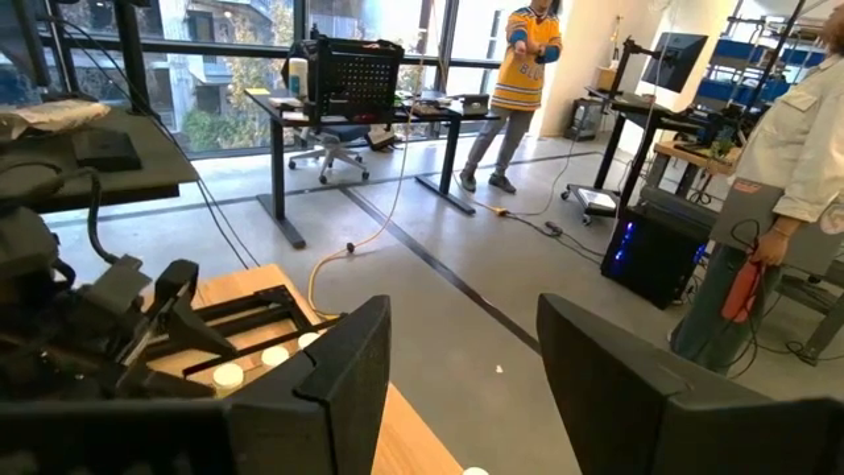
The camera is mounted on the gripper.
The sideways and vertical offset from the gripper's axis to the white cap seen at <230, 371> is 8.2 inches left and 8.4 inches down.
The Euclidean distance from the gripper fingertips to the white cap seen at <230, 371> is 15.2 inches.
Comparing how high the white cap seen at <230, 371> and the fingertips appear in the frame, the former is lower.
